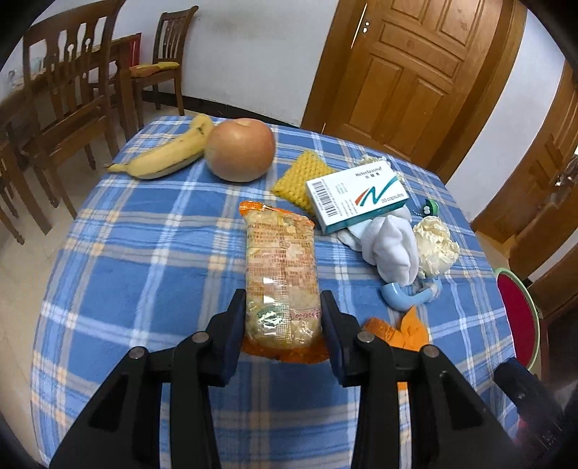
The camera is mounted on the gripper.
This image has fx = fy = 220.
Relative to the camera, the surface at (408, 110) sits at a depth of forty-three inches.
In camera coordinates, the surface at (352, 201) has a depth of seven inches.
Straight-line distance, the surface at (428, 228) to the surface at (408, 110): fifty-three inches.
